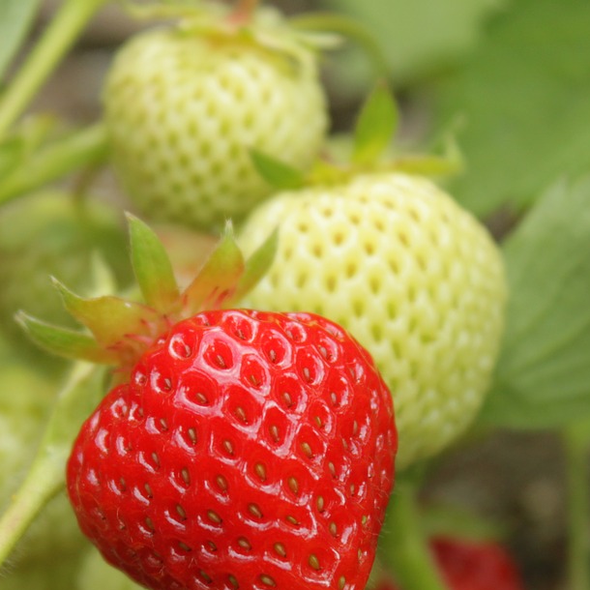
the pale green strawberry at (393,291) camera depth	15.5 centimetres
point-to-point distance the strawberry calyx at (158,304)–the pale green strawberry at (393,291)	2.1 centimetres
